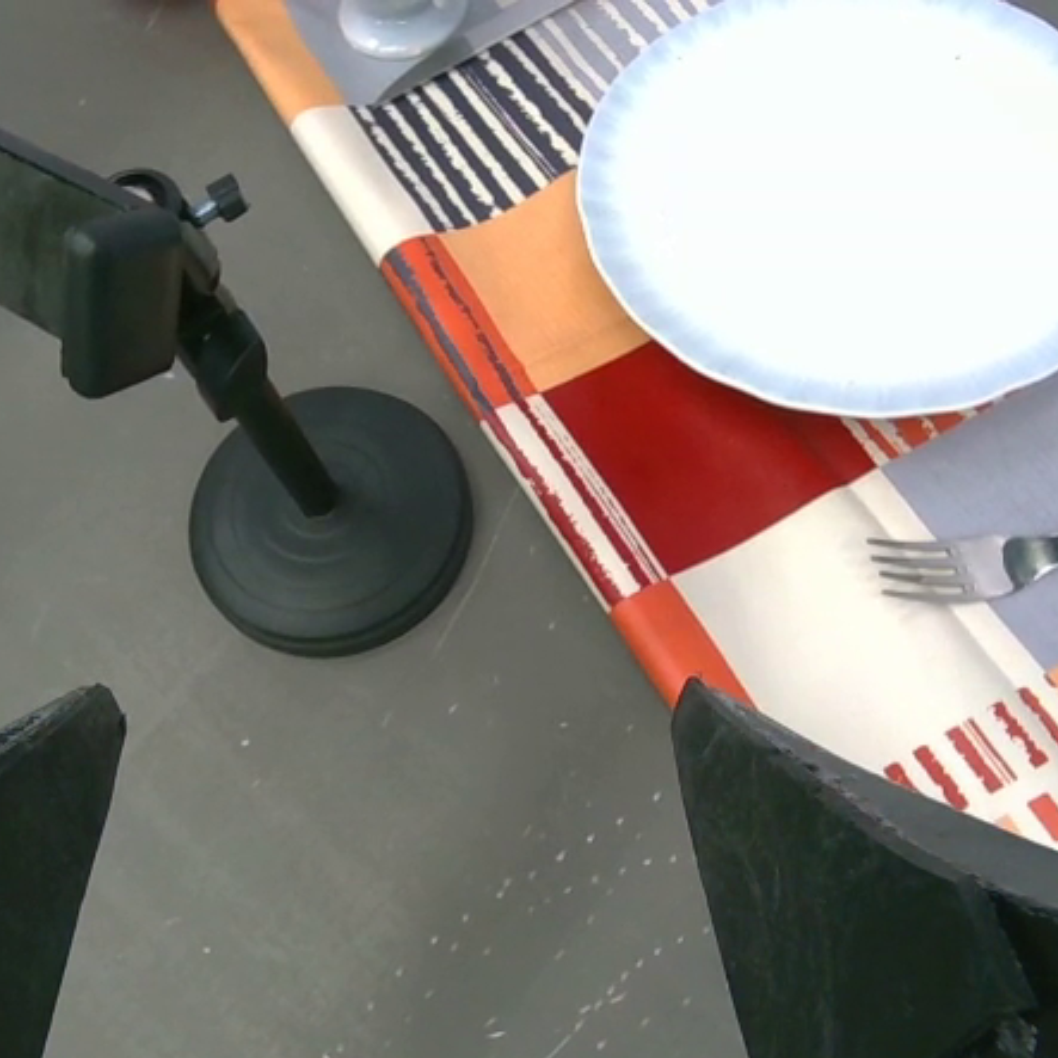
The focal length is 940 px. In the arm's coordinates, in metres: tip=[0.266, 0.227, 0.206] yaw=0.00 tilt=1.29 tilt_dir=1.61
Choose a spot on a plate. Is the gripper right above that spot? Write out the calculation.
Plate: pixel (868, 208)
Where the gripper would land: (471, 860)
Offset right in the picture ≈ 0.168 m
Offset up in the picture ≈ 0.249 m
Picture right, in the arm's axes = (cos(yaw), sin(yaw)) = (cos(0.00), sin(0.00)) = (1.000, 0.000)
Picture up, in the arm's axes = (-sin(yaw), cos(yaw)) = (0.000, 1.000)
Move = offset right * picture right + offset up * picture up = 0.168 * (1.000, 0.000) + 0.249 * (0.000, 1.000) = (0.168, 0.249) m
Goal = tip + move = (0.266, 0.227) + (0.168, 0.249) = (0.434, 0.476) m
Length of the move = sqrt(0.168^2 + 0.249^2) = 0.300 m
Lined up (within 0.02 m)? 0.300 >= 0.02, so no
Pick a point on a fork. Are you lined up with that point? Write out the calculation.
Fork: pixel (963, 571)
Where the gripper would land: (471, 860)
Offset right in the picture ≈ 0.179 m
Offset up in the picture ≈ 0.096 m
Picture right, in the arm's axes = (cos(yaw), sin(yaw)) = (cos(0.00), sin(0.00)) = (1.000, 0.000)
Picture up, in the arm's axes = (-sin(yaw), cos(yaw)) = (0.000, 1.000)
Move = offset right * picture right + offset up * picture up = 0.179 * (1.000, 0.000) + 0.096 * (0.000, 1.000) = (0.179, 0.096) m
Goal = tip + move = (0.266, 0.227) + (0.179, 0.096) = (0.445, 0.323) m
Length of the move = sqrt(0.179^2 + 0.096^2) = 0.203 m
Lined up (within 0.02 m)? 0.203 >= 0.02, so no
